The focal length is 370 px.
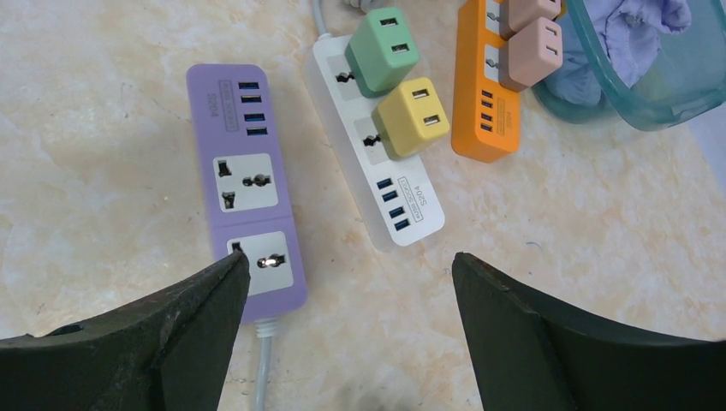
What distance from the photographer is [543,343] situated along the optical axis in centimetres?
7.9

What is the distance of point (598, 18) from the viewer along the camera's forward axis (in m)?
0.357

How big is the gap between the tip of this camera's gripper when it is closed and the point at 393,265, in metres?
0.140

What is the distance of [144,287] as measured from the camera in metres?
0.219

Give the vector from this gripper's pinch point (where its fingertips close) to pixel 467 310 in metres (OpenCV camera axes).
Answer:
(0.041, 0.016, -0.018)

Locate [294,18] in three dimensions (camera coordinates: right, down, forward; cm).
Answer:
(-5.4, -14.9, 28.9)

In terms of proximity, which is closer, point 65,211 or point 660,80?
point 65,211

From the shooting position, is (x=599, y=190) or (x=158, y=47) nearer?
(x=158, y=47)

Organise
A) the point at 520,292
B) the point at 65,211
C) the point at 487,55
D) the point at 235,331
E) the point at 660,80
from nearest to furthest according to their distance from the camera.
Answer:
1. the point at 520,292
2. the point at 235,331
3. the point at 65,211
4. the point at 487,55
5. the point at 660,80

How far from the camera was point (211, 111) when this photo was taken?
22.2cm

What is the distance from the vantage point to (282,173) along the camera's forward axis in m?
0.231

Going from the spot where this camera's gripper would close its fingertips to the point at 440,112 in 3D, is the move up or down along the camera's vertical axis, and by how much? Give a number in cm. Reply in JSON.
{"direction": "up", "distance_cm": 8.0}

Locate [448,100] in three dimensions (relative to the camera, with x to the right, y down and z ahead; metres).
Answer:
(0.077, -0.097, 0.335)

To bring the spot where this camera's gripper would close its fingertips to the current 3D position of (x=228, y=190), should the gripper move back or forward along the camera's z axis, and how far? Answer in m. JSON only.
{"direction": "forward", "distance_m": 0.067}

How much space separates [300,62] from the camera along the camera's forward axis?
285mm

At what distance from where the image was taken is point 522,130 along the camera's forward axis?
365 millimetres

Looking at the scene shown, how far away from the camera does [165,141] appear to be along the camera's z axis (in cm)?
23.7

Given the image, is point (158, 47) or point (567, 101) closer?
point (158, 47)

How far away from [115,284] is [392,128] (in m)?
0.193

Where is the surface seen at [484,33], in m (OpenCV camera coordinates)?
(0.107, -0.154, 0.325)

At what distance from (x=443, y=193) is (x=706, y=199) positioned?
0.411 metres

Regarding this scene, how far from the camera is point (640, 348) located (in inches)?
2.05

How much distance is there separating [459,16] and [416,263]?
9.59 inches

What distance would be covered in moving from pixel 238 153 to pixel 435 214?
0.464 ft

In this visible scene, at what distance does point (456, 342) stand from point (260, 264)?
0.172 meters

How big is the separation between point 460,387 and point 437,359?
0.100 feet

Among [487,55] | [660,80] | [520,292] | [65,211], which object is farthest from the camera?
[660,80]
